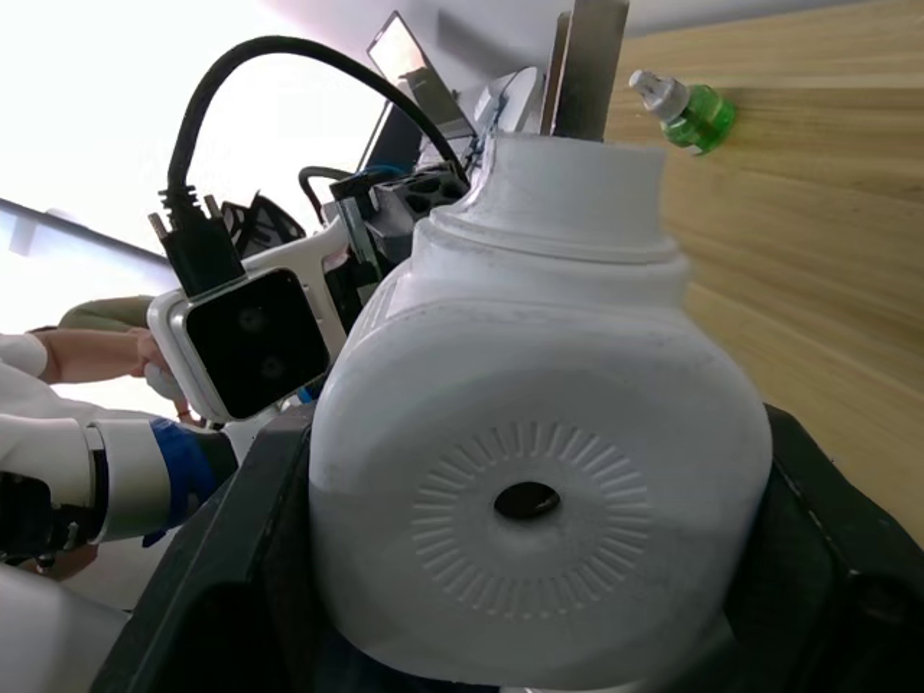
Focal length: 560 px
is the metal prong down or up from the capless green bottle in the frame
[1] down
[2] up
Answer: 1
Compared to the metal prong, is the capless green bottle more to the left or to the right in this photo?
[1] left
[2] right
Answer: 2
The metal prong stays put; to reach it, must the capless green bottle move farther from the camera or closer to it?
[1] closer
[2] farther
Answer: 1
